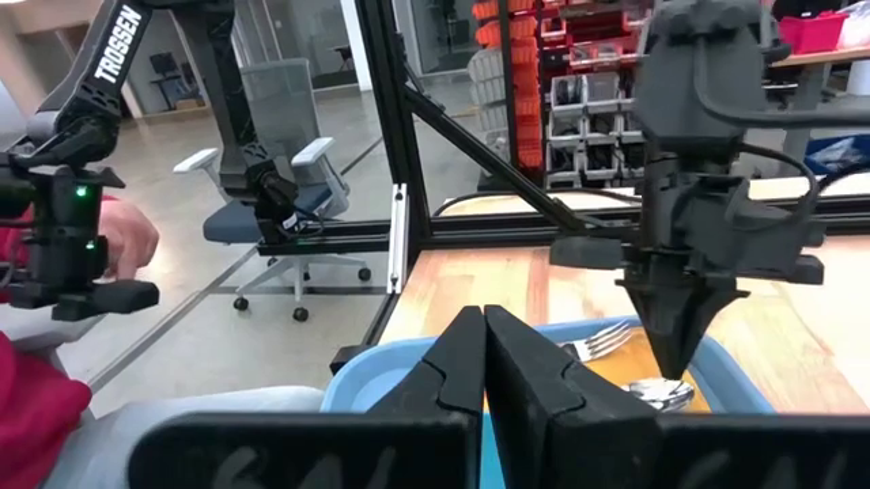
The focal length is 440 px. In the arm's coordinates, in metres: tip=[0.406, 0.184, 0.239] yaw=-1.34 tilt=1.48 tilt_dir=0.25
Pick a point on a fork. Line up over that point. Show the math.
Fork: at (600, 345)
Going straight down, the gripper lands: below the image
Error right in the image ~ 0.101 m
Error up in the image ~ 0.236 m
Image right, in the arm's axes = (cos(yaw), sin(yaw)) = (cos(-1.34), sin(-1.34)) = (0.229, -0.973)
Image up, in the arm's axes = (-sin(yaw), cos(yaw)) = (0.973, 0.229)
Move = error right * image right + error up * image up = 0.101 * (0.229, -0.973) + 0.236 * (0.973, 0.229) = (0.253, -0.044) m
Target = tip + move = (0.406, 0.184) + (0.253, -0.044) = (0.659, 0.140) m
Length of the move = sqrt(0.253**2 + (-0.044)**2) = 0.257 m
Lined up before moving (within 0.02 m)? 0.257 >= 0.02, so no
